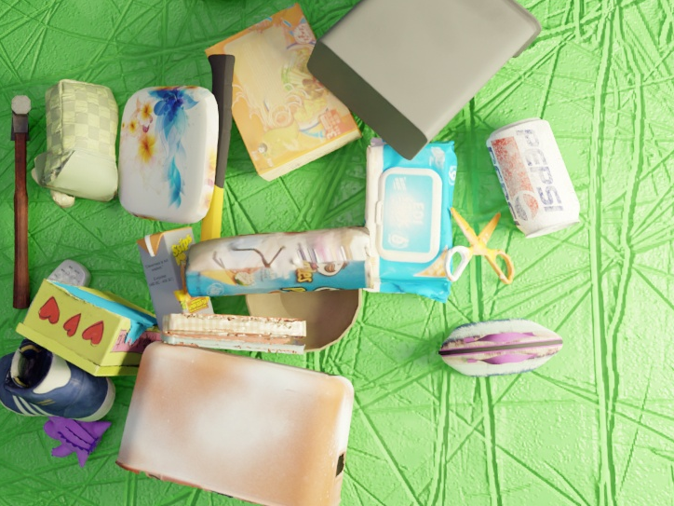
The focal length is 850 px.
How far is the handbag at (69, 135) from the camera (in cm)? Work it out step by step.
Opposite edges: (69, 79), (69, 206)
Physical size parallel to the image plane: about 18.2 cm
Size in the image = 206 - 79 = 127 px
Depth = focal length * physical size / size in the image = 850 * 18.2 / 127 = 121.8 cm
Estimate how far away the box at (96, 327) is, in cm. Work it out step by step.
Opposite edges: (32, 300), (141, 358)
Physical size parallel to the image plane: about 15.8 cm
Size in the image = sqrt((141 - 32)^2 + (358 - 300)^2) = 123 px
Depth = focal length * physical size / size in the image = 850 * 15.8 / 123 = 109.2 cm
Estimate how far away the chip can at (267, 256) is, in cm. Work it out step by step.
Opposite edges: (186, 266), (370, 257)
Physical size parallel to the image plane: about 22.7 cm
Size in the image = sqrt((370 - 186)^2 + (266 - 257)^2) = 184 px
Depth = focal length * physical size / size in the image = 850 * 22.7 / 184 = 104.9 cm
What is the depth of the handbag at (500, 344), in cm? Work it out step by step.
Opposite edges: (439, 352), (562, 343)
Physical size parallel to the image plane: about 14.4 cm
Size in the image = sqrt((562 - 439)^2 + (352 - 343)^2) = 123 px
Depth = focal length * physical size / size in the image = 850 * 14.4 / 123 = 99.5 cm
